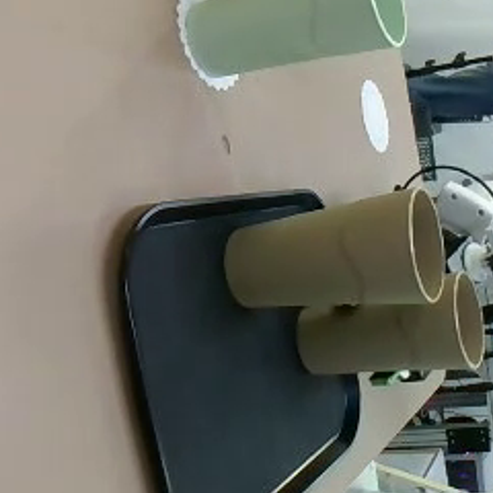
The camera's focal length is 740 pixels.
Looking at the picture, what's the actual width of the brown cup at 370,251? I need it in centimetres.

I'd put it at 7.3 centimetres.

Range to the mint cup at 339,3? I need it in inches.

Estimated at 19.6 inches.

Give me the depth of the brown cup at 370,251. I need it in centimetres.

It's about 51.9 centimetres away.

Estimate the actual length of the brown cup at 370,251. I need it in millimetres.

My estimate is 168 millimetres.

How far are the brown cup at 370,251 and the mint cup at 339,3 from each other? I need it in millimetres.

They're about 180 millimetres apart.

